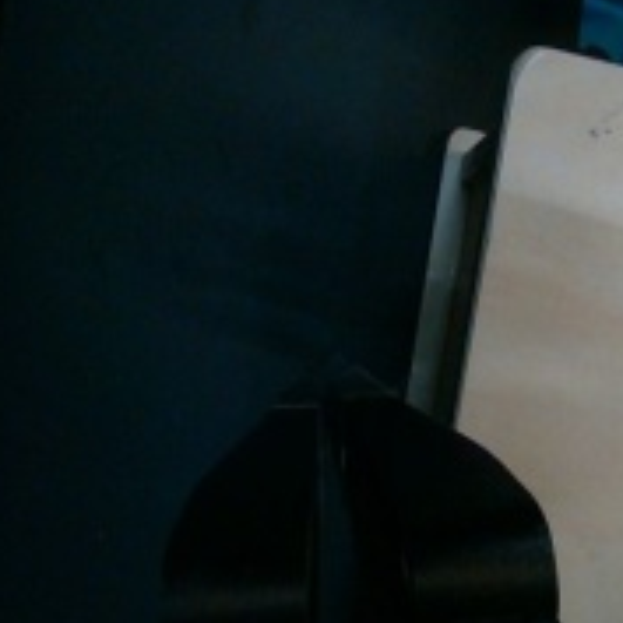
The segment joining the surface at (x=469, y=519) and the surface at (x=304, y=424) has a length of 1.6 in.
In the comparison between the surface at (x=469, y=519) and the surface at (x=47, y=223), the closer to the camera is the surface at (x=469, y=519).
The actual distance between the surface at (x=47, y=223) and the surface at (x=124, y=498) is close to 4.7 in.
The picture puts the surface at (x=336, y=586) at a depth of 11.4 in.
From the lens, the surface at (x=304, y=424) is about 4.2 in away.
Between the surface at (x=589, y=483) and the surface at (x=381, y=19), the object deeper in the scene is the surface at (x=381, y=19).
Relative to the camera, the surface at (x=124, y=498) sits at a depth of 11.9 in.
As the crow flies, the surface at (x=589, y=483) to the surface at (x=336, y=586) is 6.4 in.
